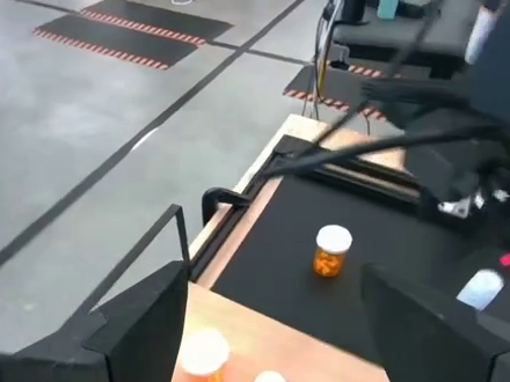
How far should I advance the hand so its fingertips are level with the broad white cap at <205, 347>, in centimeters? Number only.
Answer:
19.5
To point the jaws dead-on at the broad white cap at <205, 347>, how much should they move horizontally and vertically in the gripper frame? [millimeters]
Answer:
left 44 / down 189
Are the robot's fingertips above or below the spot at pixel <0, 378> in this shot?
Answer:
above
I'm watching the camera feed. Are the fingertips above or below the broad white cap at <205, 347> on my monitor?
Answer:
above
